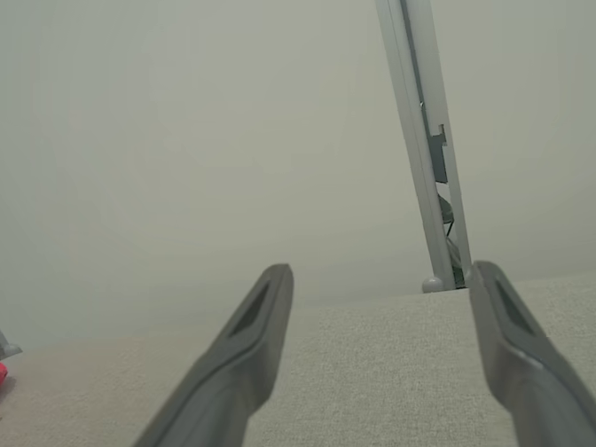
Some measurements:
[INFO] camera range to the surface at (577, 255): 24.7 inches
[INFO] the surface at (188, 223) depth value: 31.3 inches
[INFO] distance from camera to the surface at (189, 5): 26.7 inches
[INFO] measured distance the surface at (188, 223) to the surface at (105, 10): 13.5 inches
[INFO] the surface at (316, 176) distance to camera: 28.0 inches
